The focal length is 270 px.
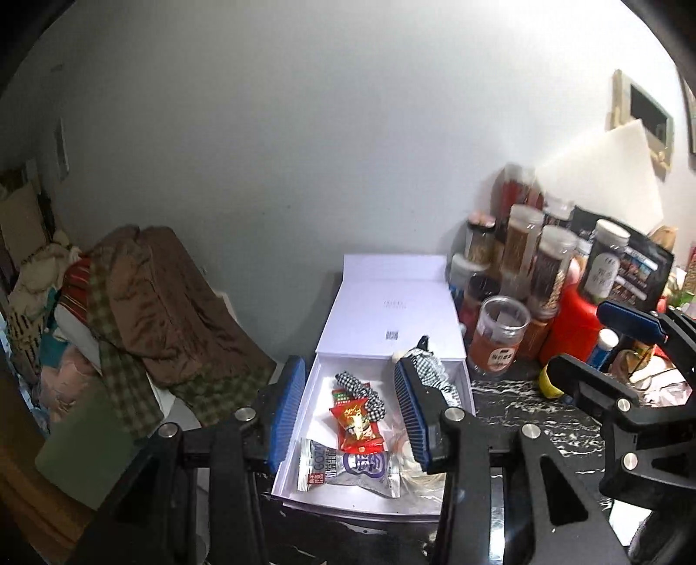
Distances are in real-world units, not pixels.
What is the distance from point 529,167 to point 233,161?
0.642 m

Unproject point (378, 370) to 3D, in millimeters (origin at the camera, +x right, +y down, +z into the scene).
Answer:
(47, 115, 391)

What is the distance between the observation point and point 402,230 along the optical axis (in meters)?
0.548

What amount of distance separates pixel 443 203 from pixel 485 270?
0.509 feet

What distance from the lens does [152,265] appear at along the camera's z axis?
1.910 ft

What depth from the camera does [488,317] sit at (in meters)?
0.356

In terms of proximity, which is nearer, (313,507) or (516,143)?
(313,507)

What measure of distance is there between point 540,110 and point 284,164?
0.551 metres

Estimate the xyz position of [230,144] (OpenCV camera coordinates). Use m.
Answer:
(-0.283, -0.363, 0.531)

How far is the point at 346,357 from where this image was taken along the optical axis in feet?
1.272

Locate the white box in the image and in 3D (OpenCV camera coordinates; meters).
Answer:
(464, 378), at (0.165, 0.119, 0.336)

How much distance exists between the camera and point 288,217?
605 millimetres

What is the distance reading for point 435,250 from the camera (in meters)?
0.550

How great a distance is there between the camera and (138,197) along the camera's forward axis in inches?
27.74

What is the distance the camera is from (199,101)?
1.542ft

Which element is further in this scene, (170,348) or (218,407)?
(218,407)

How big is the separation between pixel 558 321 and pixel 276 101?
0.684 metres

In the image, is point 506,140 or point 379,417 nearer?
point 379,417
